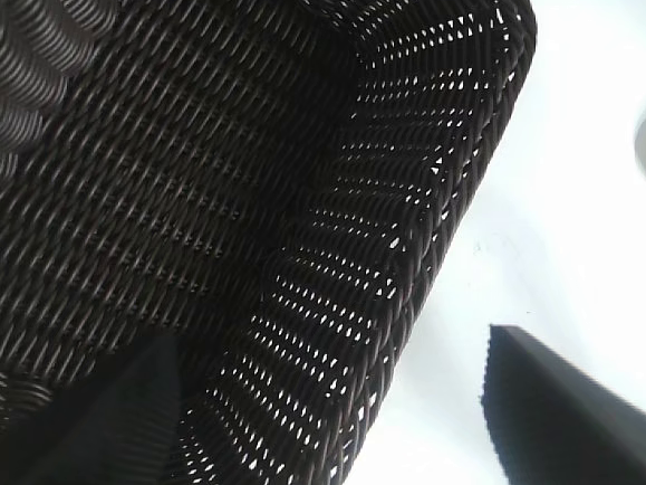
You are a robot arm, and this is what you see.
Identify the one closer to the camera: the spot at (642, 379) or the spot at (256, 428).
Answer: the spot at (256, 428)
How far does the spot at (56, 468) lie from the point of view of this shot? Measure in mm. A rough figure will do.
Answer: 73 mm
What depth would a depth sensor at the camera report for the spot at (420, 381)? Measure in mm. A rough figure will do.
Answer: 358 mm
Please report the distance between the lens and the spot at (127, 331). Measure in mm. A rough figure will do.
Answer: 281 mm
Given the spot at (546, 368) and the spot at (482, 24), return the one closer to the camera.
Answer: the spot at (546, 368)
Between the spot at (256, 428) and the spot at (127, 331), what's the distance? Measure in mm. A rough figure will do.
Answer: 81 mm
